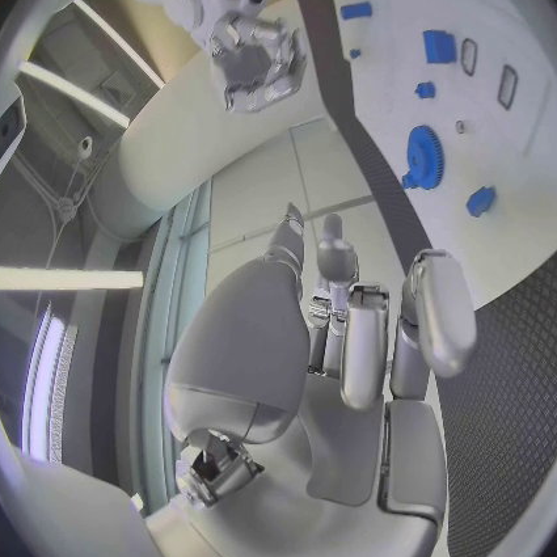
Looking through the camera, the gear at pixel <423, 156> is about 0.13 m away.
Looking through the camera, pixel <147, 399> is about 1.41 m away.
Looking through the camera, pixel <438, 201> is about 0.15 m away.
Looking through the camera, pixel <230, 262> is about 1.34 m away.
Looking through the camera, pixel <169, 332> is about 1.84 m away.
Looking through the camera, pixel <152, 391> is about 1.50 m away.
